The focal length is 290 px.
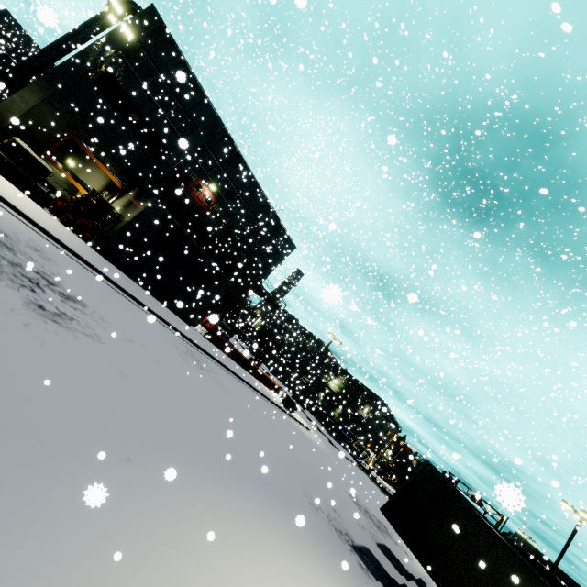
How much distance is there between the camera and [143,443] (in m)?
6.26

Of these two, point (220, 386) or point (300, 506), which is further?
point (220, 386)

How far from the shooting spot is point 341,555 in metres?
10.1

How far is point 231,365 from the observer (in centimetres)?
2478

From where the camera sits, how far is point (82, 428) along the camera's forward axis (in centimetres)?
516

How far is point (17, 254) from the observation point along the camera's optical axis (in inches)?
358

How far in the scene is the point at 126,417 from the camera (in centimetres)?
652

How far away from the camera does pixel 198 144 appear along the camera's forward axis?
87.3 feet

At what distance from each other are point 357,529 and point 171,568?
45.7 ft

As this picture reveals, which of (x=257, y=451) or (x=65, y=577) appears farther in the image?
(x=257, y=451)

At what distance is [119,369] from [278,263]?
2985 centimetres

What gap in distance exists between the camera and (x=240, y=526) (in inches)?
260

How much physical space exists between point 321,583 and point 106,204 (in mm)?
21988

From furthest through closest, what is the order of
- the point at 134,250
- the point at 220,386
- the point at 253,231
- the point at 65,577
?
the point at 253,231 > the point at 134,250 > the point at 220,386 > the point at 65,577

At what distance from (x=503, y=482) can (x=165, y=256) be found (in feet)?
73.4

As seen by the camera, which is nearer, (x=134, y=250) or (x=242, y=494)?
(x=242, y=494)

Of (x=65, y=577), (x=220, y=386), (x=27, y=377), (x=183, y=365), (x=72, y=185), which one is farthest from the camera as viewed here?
(x=72, y=185)

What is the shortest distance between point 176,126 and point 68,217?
1359 cm

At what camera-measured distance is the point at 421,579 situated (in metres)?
15.6

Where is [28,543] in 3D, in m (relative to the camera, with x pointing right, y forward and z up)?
(-2.82, 3.13, -2.67)

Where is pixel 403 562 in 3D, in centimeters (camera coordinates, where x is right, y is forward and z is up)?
(630, 1688, -1548)

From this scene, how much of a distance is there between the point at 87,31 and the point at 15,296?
2850cm

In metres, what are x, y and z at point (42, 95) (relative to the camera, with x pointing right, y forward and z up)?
(-16.91, 19.78, 13.32)
